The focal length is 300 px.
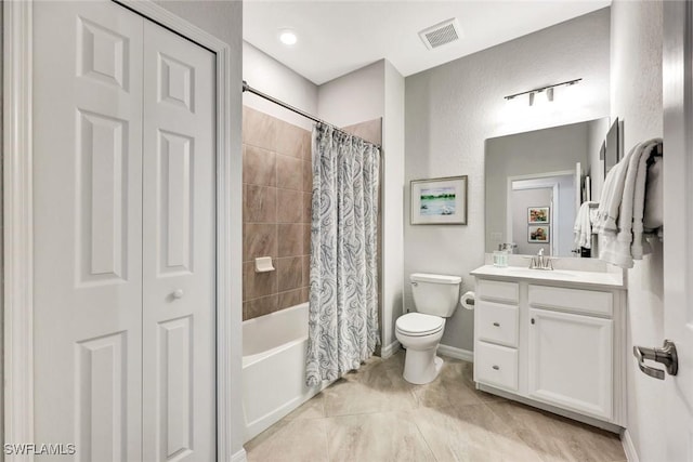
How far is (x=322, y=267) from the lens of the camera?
205 cm

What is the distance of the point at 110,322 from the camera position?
1051mm

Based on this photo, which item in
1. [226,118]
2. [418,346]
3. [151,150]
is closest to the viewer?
[151,150]

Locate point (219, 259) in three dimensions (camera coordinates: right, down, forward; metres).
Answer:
(-0.57, 0.13, 1.35)

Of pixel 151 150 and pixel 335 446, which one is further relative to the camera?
pixel 335 446

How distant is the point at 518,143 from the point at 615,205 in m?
1.49

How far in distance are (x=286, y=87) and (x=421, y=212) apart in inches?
67.7

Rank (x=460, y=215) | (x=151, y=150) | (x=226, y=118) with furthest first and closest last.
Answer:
1. (x=460, y=215)
2. (x=226, y=118)
3. (x=151, y=150)

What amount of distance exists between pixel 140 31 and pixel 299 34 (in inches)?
58.5

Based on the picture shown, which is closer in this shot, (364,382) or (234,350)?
(234,350)

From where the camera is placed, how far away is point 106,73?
3.43 ft

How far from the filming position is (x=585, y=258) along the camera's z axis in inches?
82.8

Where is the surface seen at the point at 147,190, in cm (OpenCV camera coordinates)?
(-76, -15, 115)

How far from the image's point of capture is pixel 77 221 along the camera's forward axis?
982 mm

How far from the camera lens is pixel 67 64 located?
958mm

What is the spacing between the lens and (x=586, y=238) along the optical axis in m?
2.09

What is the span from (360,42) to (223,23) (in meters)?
1.38

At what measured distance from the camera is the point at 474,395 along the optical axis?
6.74ft

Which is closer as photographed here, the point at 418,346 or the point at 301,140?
the point at 418,346

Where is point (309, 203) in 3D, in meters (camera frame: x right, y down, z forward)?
(-0.37, -0.27, 2.94)

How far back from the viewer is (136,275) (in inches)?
44.0

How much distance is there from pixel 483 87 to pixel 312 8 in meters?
1.49

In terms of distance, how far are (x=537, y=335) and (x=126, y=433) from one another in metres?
2.09
